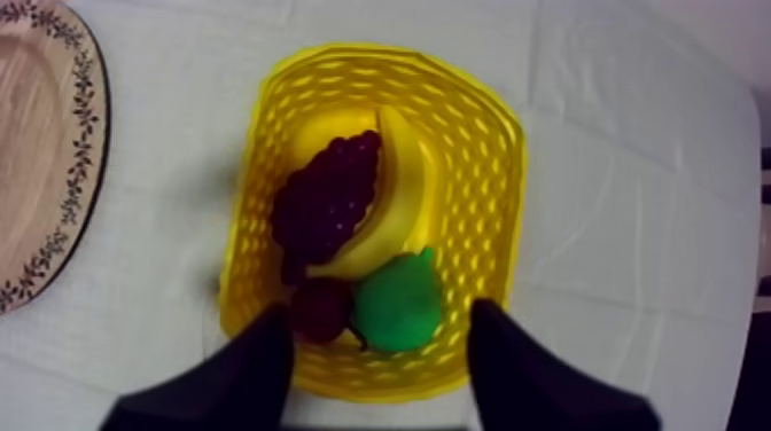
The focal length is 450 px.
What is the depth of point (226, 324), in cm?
22.7
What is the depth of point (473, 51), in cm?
38.5
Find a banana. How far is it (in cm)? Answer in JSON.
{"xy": [407, 189], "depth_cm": 34.4}
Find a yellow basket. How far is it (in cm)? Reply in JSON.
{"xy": [501, 172], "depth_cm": 30.8}
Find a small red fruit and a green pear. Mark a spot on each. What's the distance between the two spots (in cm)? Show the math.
Small red fruit: at (320, 306), depth ≈ 30.3 cm
Green pear: at (396, 305), depth ≈ 30.2 cm
Offset in the image plane ≈ 5.3 cm
Depth offset = 30.3 - 30.2 = 0.1 cm
Total distance = √(offset in the image plane² + depth offset²) = √(5.3² + 0.1²) = 5.3 cm
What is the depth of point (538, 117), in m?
0.400
